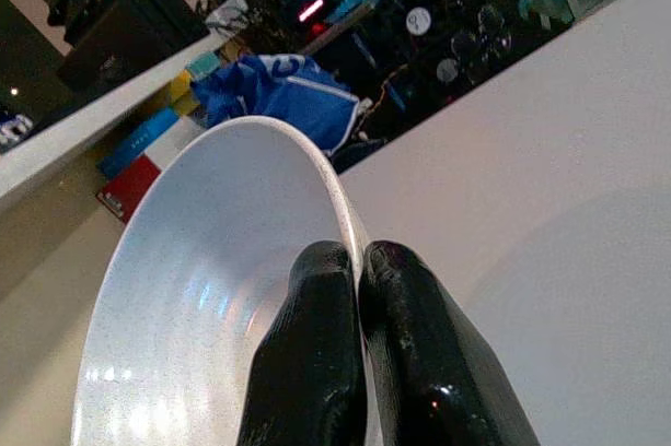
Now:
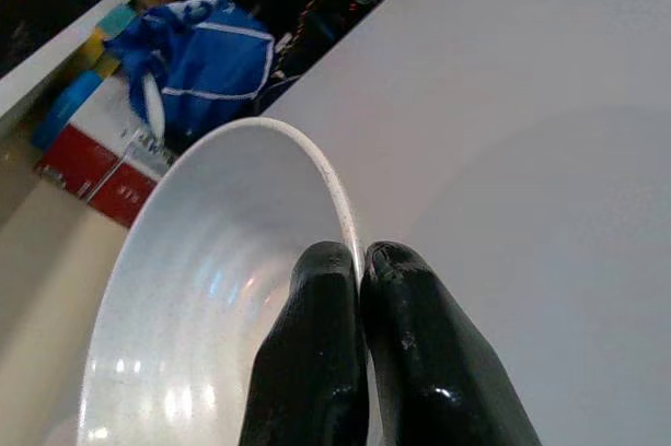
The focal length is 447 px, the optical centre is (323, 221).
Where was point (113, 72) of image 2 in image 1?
[189, 113]
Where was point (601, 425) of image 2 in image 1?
out of view
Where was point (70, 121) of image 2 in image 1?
[144, 153]
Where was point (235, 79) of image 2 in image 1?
[316, 133]
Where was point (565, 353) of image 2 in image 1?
out of view
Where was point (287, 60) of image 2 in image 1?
[368, 123]
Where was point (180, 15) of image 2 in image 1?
[269, 68]
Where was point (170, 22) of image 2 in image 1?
[260, 72]
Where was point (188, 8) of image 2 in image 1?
[278, 62]
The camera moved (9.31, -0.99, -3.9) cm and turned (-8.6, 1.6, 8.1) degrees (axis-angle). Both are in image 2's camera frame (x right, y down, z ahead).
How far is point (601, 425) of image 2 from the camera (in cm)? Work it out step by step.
In image 1: out of view, so can't triangulate
Depth by eye ≈ 14.6 cm
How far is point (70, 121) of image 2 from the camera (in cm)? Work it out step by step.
In image 1: (144, 153)
Lens distortion: small
With the camera's turn undone = (144, 153) rotated by (8.6, -1.6, -8.1) degrees = (111, 110)
Disparity in x = 111 - 70 = 41 px
Pixels from centre = 111 - 323 = -212 px
Depth = (focal length * move right - pixels from centre * move ahead) / disparity = (447 * 9.31 - (-212) * (-3.9)) / 41 = (4161.57 - 826.8) / 41 = 3334.77 / 41 = 81.3 cm
